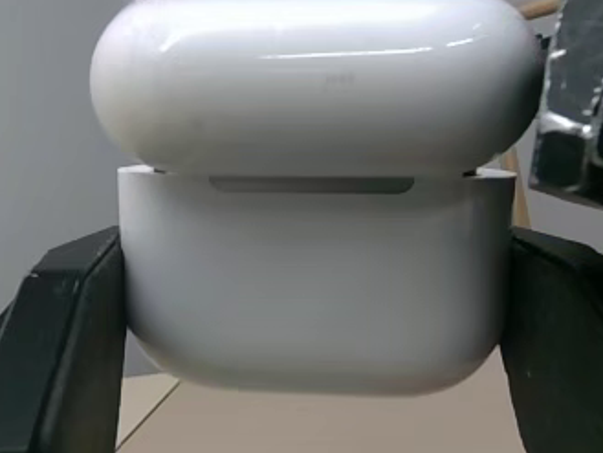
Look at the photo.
What distance separates point x=477, y=2 from the camera, in cm? Return JSON.

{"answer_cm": 7.3}

Can you measure point x=290, y=52 to point x=550, y=320, in cm? Return JSON.

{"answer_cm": 4.1}

Measure point x=314, y=90 to point x=404, y=263, straight line. (in cm) Return JSON.

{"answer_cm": 2.4}

How far does point x=290, y=52 lie from the point of view of this shot, in cm? Return JSON.

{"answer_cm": 7.1}

